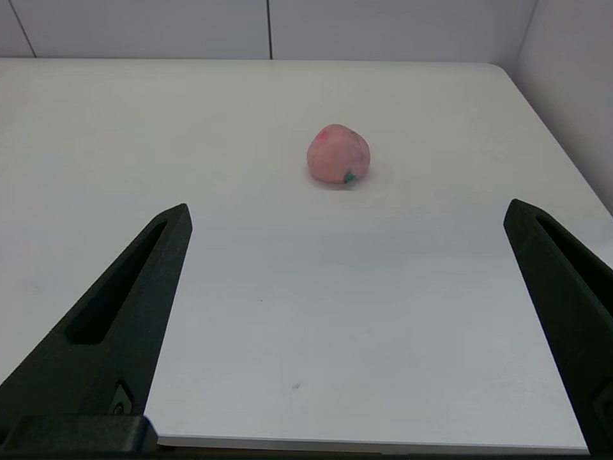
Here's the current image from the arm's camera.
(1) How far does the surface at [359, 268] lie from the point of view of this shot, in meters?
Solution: about 0.324 m
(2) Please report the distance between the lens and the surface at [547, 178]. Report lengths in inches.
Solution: about 16.3 in
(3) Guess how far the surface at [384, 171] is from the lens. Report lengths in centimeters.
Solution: about 42.3 cm
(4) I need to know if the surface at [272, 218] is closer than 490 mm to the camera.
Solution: yes
